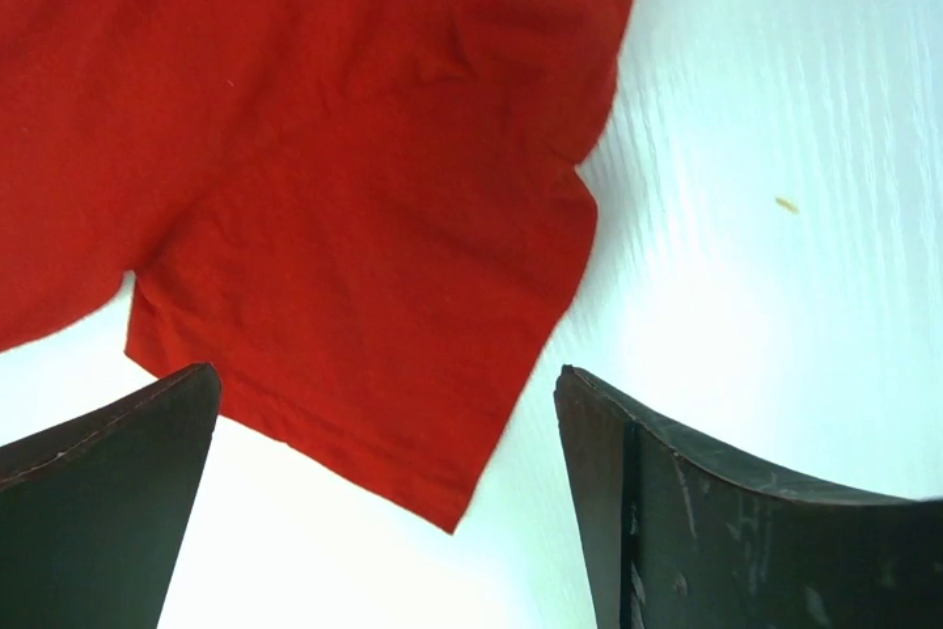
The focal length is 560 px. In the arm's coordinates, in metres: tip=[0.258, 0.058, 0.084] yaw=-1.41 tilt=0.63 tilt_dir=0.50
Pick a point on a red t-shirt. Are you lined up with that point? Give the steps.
Red t-shirt: pixel (301, 156)
Going straight down, the gripper lands at: (432, 307)
Gap right in the image: about -0.049 m
Gap up in the image: about 0.056 m
Image right, in the arm's axes = (cos(yaw), sin(yaw)) = (cos(-1.41), sin(-1.41)) = (0.160, -0.987)
Image up, in the arm's axes = (-sin(yaw), cos(yaw)) = (0.987, 0.160)
Move = gap right * image right + gap up * image up = -0.049 * (0.160, -0.987) + 0.056 * (0.987, 0.160) = (0.047, 0.057) m
New position = tip + move = (0.258, 0.058) + (0.047, 0.057) = (0.305, 0.115) m
Length of the move = sqrt(0.047^2 + 0.057^2) = 0.074 m
Lined up (within 0.02 m)? 0.074 >= 0.02, so no
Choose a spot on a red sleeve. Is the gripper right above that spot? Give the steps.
Red sleeve: pixel (363, 275)
Going straight down, the gripper lands at: (432, 307)
Gap right in the image: about -0.027 m
Gap up in the image: about 0.011 m
Image right, in the arm's axes = (cos(yaw), sin(yaw)) = (cos(-1.41), sin(-1.41)) = (0.160, -0.987)
Image up, in the arm's axes = (-sin(yaw), cos(yaw)) = (0.987, 0.160)
Move = gap right * image right + gap up * image up = -0.027 * (0.160, -0.987) + 0.011 * (0.987, 0.160) = (0.007, 0.028) m
New position = tip + move = (0.258, 0.058) + (0.007, 0.028) = (0.265, 0.086) m
Length of the move = sqrt(0.007^2 + 0.028^2) = 0.029 m
Lined up (within 0.02 m)? 0.029 >= 0.02, so no
